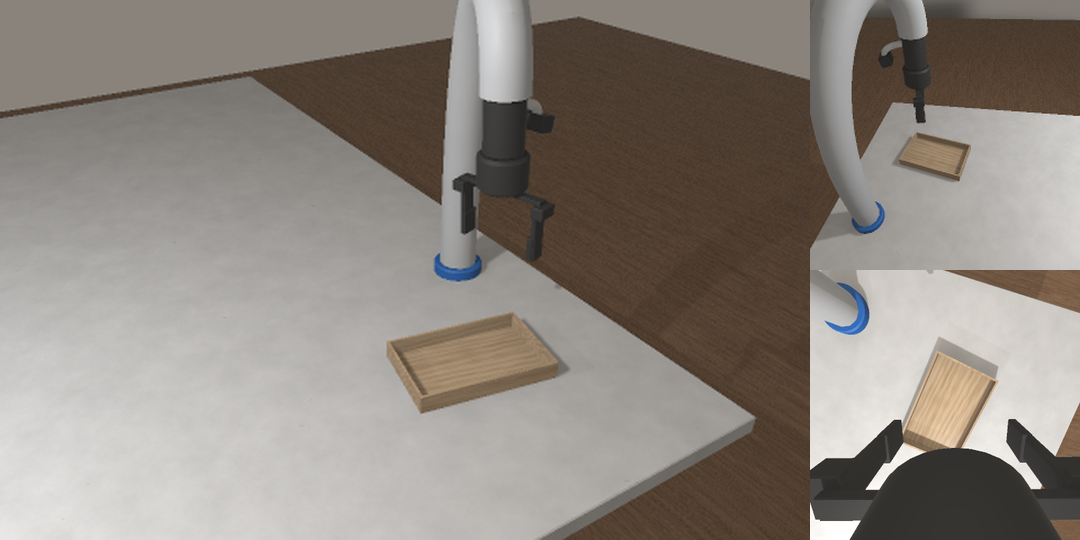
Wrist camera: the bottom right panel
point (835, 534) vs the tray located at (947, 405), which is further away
point (835, 534)
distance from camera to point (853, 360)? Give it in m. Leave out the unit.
0.362
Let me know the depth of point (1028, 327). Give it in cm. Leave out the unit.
32.3
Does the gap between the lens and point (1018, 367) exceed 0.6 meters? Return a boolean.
false
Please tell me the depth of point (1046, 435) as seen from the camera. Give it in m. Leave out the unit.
0.374
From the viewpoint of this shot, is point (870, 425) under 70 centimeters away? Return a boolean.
true
